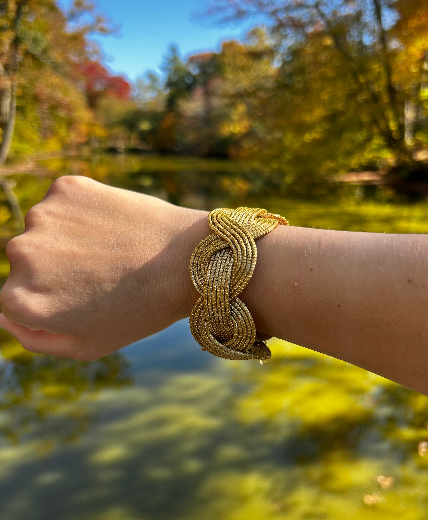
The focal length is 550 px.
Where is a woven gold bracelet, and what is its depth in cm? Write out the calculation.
Position in the image: (227, 282)
Endpoints: (223, 357), (236, 208)
Apparent size = √((236 - 223)² + (357 - 208)²) = 150 px
Physical size ≈ 6.3 cm
Distance = focal length × physical size / apparent size = 550 × 6.3 / 150 = 23.1 cm
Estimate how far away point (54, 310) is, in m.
0.264
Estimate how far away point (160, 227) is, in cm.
27.1
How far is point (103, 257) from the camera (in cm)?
26.8
